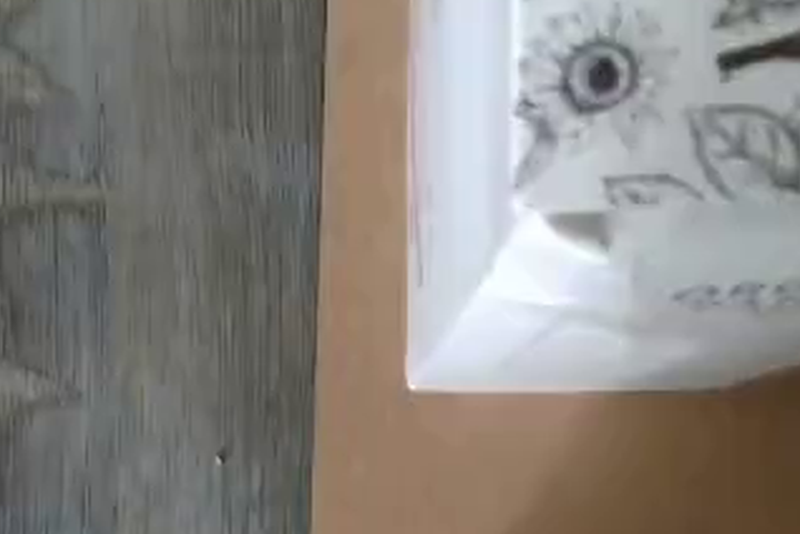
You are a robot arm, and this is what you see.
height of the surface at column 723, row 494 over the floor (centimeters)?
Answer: 7.4
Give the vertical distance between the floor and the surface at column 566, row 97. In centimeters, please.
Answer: 25.5
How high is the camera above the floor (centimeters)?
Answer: 38.9
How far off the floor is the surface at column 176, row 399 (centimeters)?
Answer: 0.0
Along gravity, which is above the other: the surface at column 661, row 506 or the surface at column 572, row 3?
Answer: surface at column 572, row 3
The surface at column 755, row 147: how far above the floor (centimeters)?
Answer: 25.9
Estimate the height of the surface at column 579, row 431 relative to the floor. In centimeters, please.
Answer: 7.3
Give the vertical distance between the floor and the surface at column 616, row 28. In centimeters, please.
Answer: 25.6
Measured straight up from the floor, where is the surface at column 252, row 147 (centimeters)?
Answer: 0.0
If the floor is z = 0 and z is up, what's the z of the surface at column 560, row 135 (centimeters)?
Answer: 25.5
